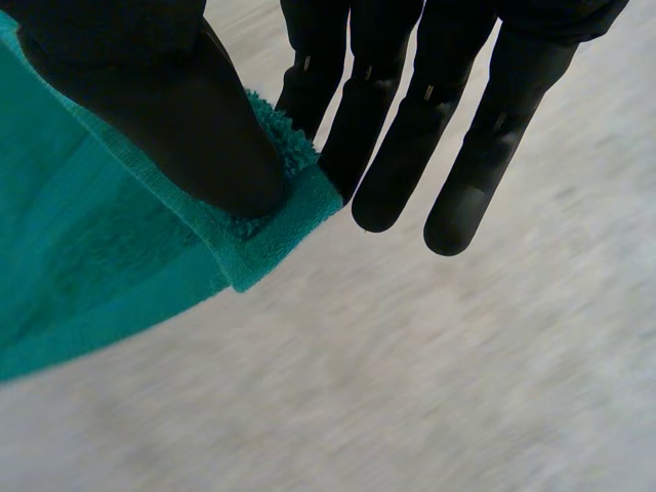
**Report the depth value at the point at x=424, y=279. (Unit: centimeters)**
55.4cm

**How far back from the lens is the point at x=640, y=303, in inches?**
23.9in

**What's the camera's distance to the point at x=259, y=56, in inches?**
22.3in

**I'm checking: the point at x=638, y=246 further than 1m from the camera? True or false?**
False

